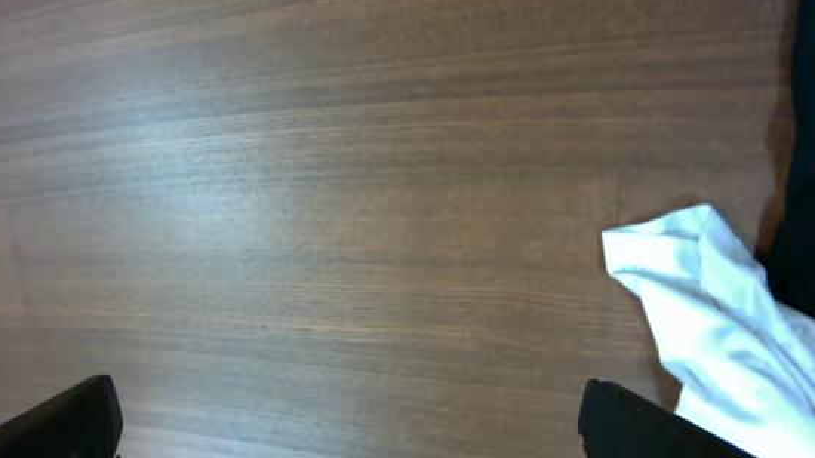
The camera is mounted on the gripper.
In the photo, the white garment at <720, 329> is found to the right of the gripper.
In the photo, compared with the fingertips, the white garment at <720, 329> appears higher.
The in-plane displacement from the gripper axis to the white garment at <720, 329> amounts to 17.8 cm to the right and 7.4 cm down.
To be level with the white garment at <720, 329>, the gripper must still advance 12.2 cm.
